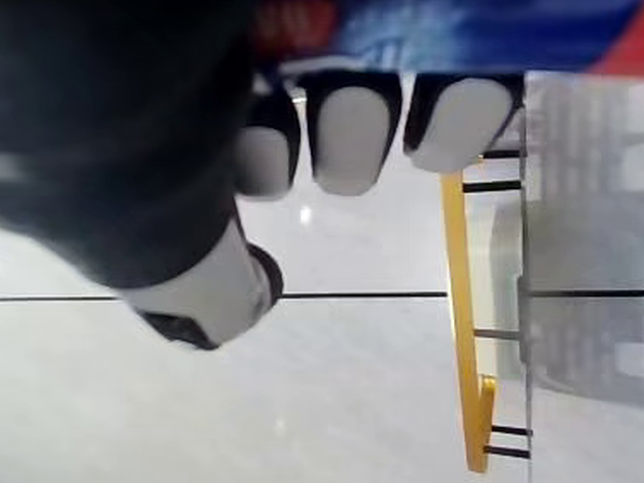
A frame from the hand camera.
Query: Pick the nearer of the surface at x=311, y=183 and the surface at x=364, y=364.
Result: surface at x=311, y=183
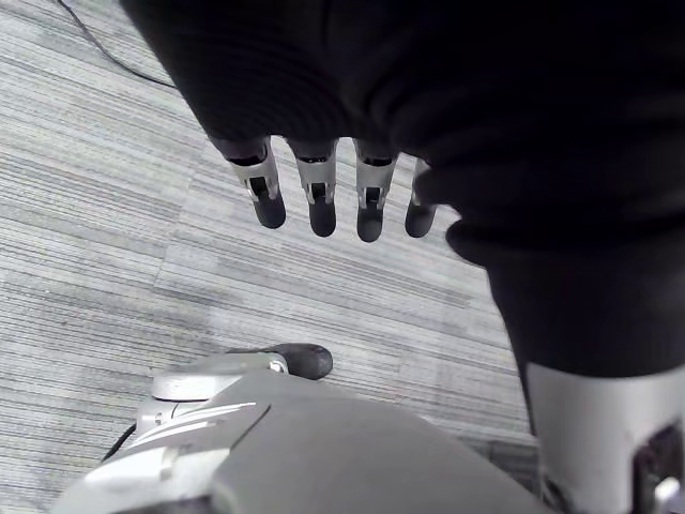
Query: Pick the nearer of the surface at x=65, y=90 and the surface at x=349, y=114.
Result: surface at x=349, y=114
